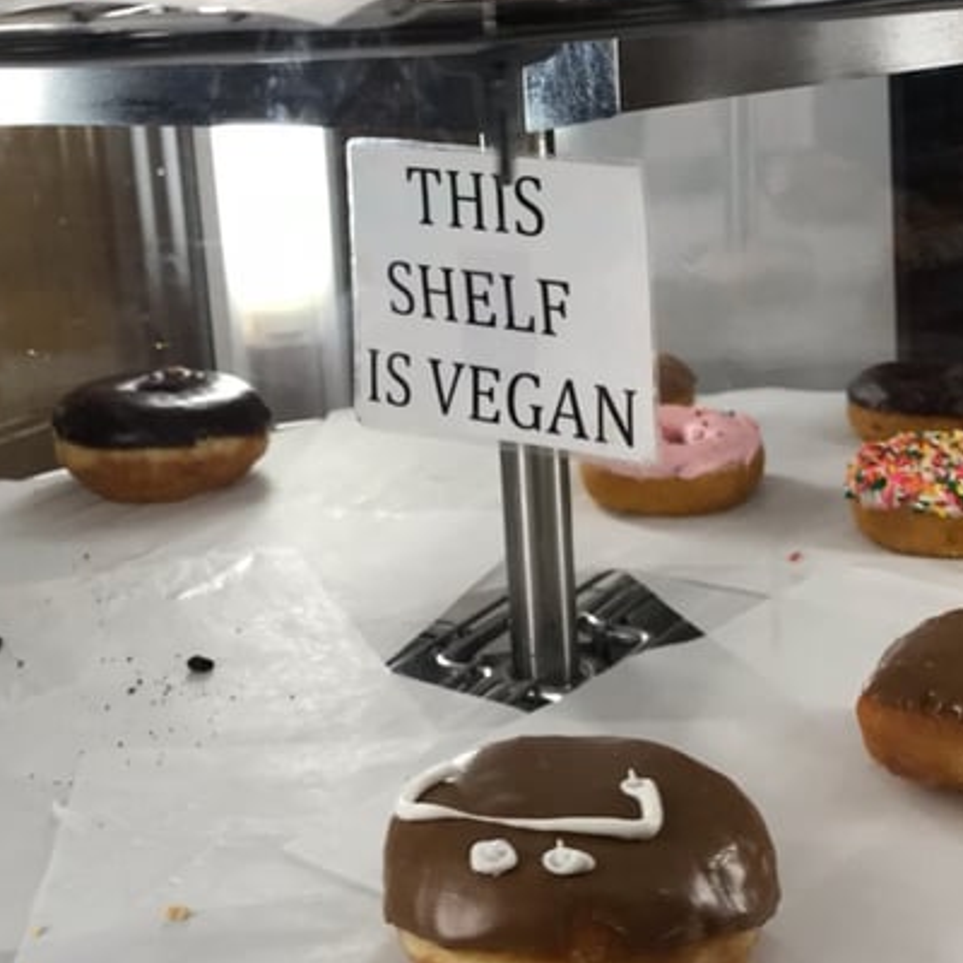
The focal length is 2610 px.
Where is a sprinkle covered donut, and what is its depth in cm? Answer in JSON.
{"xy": [959, 492], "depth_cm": 100.1}
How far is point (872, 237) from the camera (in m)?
1.31
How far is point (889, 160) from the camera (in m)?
1.31
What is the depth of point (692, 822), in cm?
70.4
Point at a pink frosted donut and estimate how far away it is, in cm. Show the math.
Position in the image: (684, 465)
Endpoints: (588, 492), (761, 446)
Apparent size = sqrt((761 - 588)^2 + (492 - 446)^2) = 179 px
Actual size: about 7.5 cm
Distance = focal length * actual size / apparent size = 2610 * 7.5 / 179 = 109.4 cm
